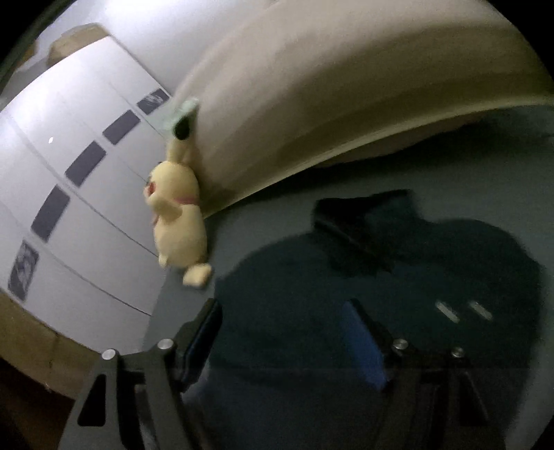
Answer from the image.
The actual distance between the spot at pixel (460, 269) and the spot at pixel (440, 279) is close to 29 mm.
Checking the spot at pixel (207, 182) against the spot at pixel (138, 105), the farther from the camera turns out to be the spot at pixel (138, 105).
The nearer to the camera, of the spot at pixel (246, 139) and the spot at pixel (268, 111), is the spot at pixel (268, 111).
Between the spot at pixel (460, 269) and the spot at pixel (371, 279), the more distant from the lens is the spot at pixel (371, 279).
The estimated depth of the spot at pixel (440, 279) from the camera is 194 mm.
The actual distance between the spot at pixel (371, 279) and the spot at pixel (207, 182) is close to 515 mm.
